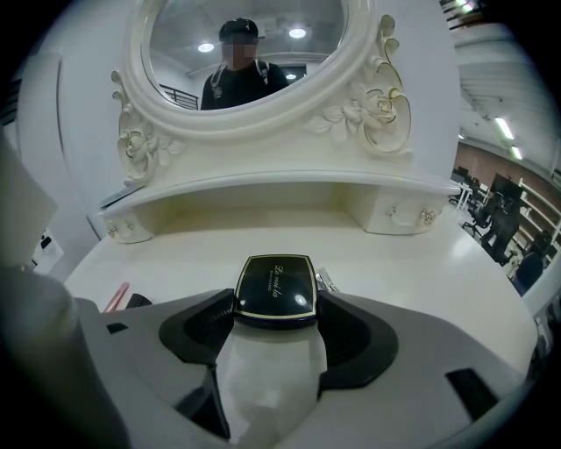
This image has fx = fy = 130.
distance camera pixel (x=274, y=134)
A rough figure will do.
roughly 8 inches

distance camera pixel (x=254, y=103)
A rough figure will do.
roughly 7 inches

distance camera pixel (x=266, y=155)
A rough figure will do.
roughly 9 inches

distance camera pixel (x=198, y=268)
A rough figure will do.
roughly 6 inches

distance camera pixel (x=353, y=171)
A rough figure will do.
roughly 5 inches

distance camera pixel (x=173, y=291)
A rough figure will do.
roughly 5 inches

